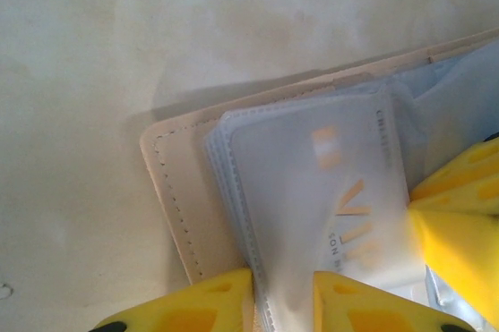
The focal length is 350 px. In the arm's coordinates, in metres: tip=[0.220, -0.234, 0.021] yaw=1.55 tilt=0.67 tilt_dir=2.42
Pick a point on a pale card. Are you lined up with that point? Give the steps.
Pale card: pixel (313, 201)
Spot straight below the gripper: (282, 287)
Error right in the image ≈ 0.009 m
Error up in the image ≈ 0.023 m
Image right, in the arm's axes = (cos(yaw), sin(yaw)) = (cos(1.55), sin(1.55)) = (0.021, 1.000)
Image up, in the arm's axes = (-sin(yaw), cos(yaw)) = (-1.000, 0.021)
Move = error right × image right + error up × image up = 0.009 × (0.021, 1.000) + 0.023 × (-1.000, 0.021) = (-0.023, 0.009) m
New position = tip + move = (0.220, -0.234) + (-0.023, 0.009) = (0.197, -0.225) m
Length of the move = √((-0.023)² + 0.009²) = 0.025 m
Lined up (within 0.02 m)? 0.025 ≥ 0.02, so no
